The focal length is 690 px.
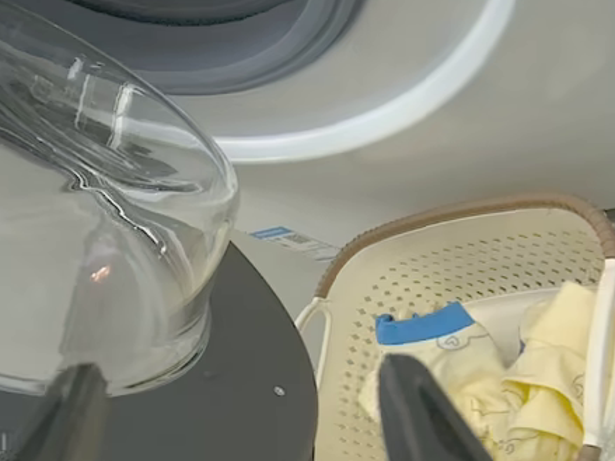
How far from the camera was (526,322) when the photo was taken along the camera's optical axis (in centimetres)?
57.4

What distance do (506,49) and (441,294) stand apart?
33.8 cm

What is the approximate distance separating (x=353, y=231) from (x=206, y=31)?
0.929 feet

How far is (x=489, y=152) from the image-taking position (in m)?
0.534

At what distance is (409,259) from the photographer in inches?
25.83

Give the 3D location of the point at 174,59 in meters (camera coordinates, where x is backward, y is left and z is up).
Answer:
(-0.553, 0.104, 0.130)

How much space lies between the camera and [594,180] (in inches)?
21.94

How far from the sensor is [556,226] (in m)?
0.536

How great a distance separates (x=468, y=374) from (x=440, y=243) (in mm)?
119

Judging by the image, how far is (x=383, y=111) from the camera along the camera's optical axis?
1.758ft

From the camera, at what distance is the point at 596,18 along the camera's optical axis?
0.388 m

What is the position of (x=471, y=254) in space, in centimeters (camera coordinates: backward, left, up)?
(-62.9, -14.3, -2.2)

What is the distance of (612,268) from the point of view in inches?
17.31

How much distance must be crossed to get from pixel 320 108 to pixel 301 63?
5.8 centimetres

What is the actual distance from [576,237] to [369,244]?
0.612ft

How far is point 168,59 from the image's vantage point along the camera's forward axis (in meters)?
0.554

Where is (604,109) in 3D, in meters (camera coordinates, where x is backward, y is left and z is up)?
(-0.463, -0.183, 0.073)
